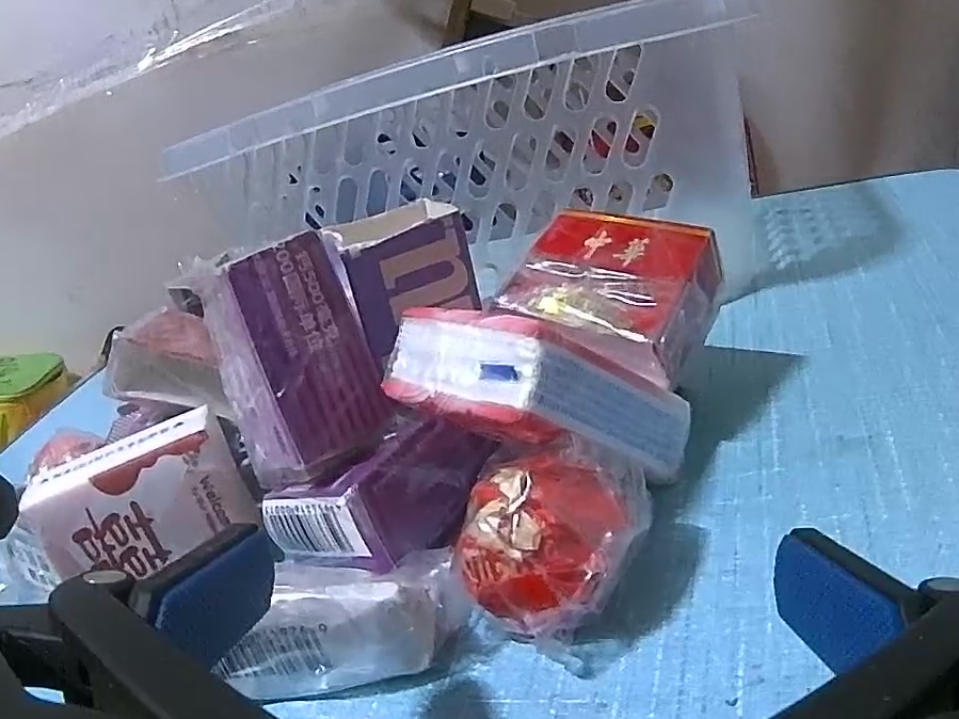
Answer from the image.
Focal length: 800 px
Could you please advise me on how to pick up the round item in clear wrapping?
Please grip it gently around its sides so that the wrapping doesn't tear or slip.
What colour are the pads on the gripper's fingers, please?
Dark blue
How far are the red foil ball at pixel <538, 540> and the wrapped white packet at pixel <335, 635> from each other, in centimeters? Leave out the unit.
5.6
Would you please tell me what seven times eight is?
Seven times eight is fifty-six.
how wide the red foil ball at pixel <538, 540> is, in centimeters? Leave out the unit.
4.1
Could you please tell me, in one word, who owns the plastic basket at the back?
Unknown
